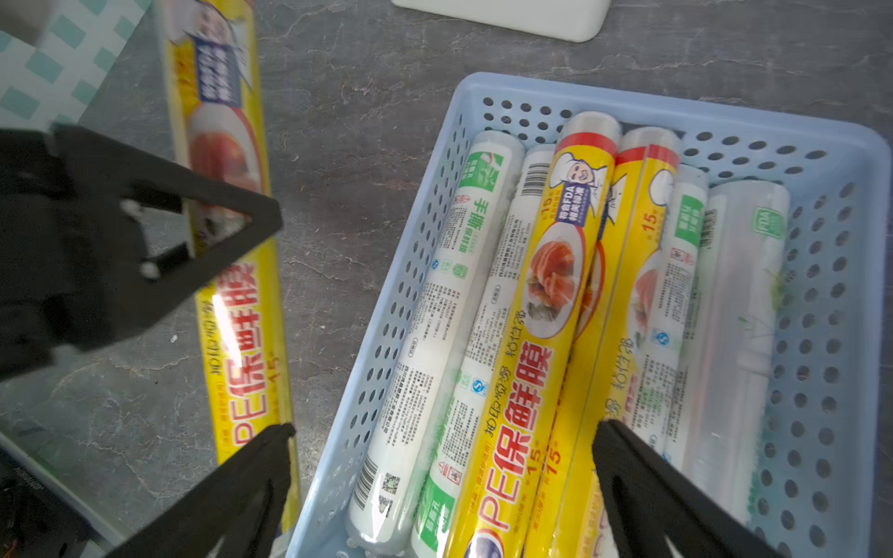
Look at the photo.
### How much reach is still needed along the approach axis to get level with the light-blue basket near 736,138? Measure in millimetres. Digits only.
159

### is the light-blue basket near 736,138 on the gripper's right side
Yes

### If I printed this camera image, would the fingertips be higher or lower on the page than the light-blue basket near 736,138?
Lower

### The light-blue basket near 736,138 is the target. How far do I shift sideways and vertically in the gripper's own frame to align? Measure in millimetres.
right 193 and up 70

